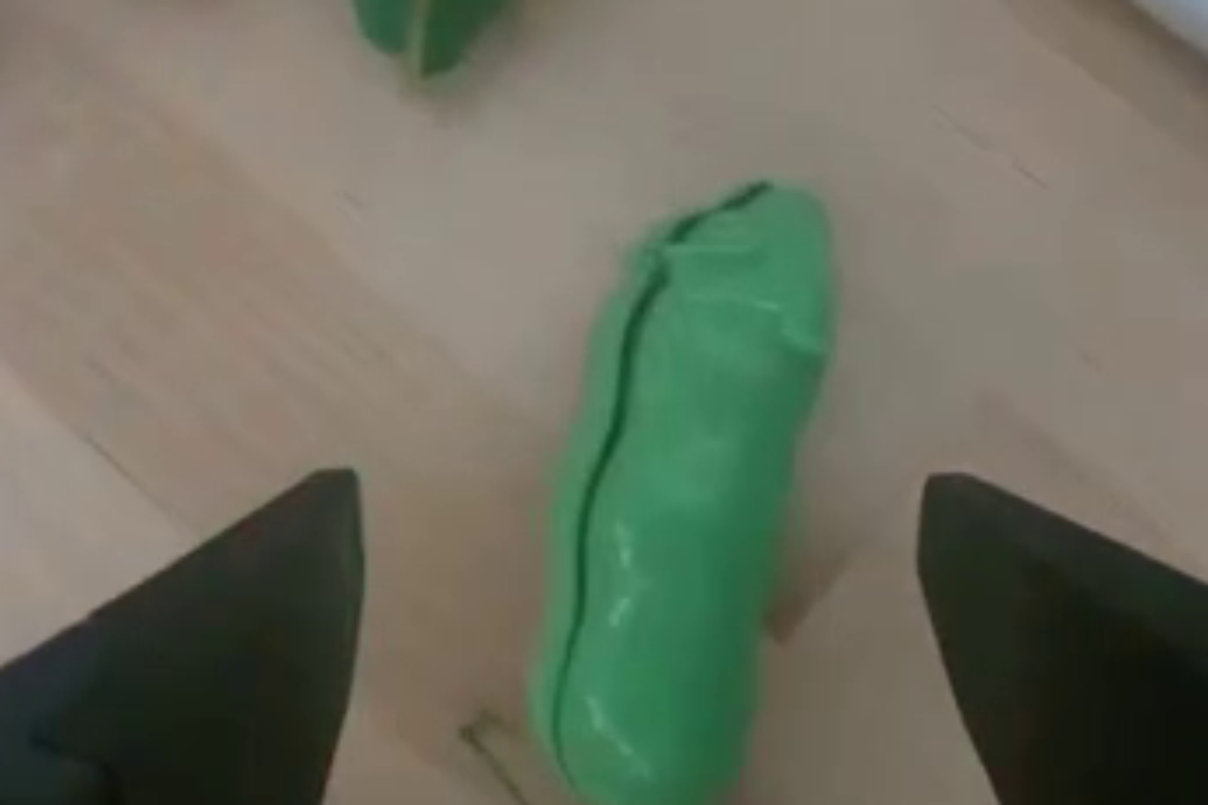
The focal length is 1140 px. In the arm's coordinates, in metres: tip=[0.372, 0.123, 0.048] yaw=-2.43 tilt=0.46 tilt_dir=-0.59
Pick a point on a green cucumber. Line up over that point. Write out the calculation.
Green cucumber: pixel (677, 544)
Spot straight below the gripper: (679, 491)
Gap right in the picture ≈ 0.000 m
Gap up in the picture ≈ -0.006 m
Picture right, in the arm's axes = (cos(yaw), sin(yaw)) = (cos(-2.43), sin(-2.43)) = (-0.757, -0.653)
Picture up, in the arm's axes = (-sin(yaw), cos(yaw)) = (0.653, -0.757)
Move = gap right * picture right + gap up * picture up = 0.000 * (-0.757, -0.653) + (-0.006) * (0.653, -0.757) = (-0.004, 0.005) m
Target = tip + move = (0.372, 0.123) + (-0.004, 0.005) = (0.368, 0.128) m
Distance to move = sqrt((-0.004)^2 + 0.005^2) = 0.006 m
Lined up before the move (within 0.02 m)? 0.006 < 0.02, so yes
